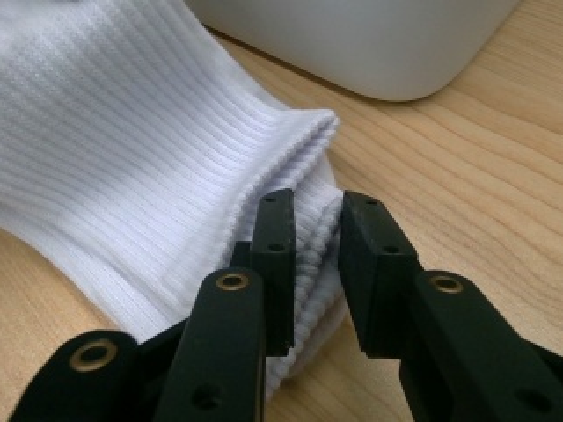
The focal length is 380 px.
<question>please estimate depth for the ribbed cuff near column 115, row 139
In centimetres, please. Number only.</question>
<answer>12.2</answer>
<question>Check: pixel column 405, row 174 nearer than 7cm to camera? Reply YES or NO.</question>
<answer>NO</answer>
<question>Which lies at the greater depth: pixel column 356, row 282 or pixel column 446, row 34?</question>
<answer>pixel column 446, row 34</answer>
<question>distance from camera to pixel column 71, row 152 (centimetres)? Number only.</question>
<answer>11.7</answer>
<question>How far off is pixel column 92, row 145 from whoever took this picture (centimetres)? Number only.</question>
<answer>11.9</answer>
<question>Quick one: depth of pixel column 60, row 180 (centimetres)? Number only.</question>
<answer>12.0</answer>
